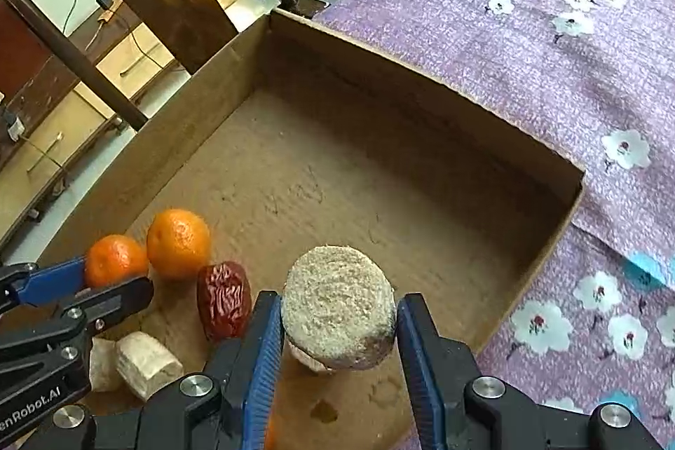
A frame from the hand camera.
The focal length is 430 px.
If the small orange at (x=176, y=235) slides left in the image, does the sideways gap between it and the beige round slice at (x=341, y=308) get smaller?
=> no
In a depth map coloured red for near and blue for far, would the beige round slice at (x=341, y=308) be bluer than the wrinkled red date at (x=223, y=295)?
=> no
